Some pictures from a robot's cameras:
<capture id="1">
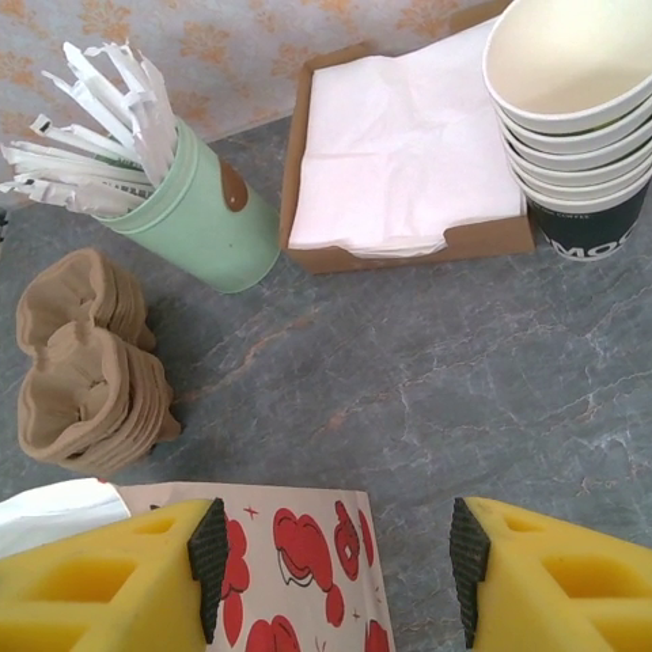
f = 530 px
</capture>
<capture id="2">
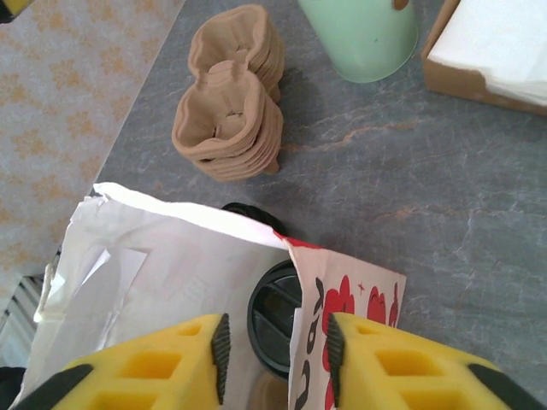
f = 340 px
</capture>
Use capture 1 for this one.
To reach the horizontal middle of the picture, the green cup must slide right.
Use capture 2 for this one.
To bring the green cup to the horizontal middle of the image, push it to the left.
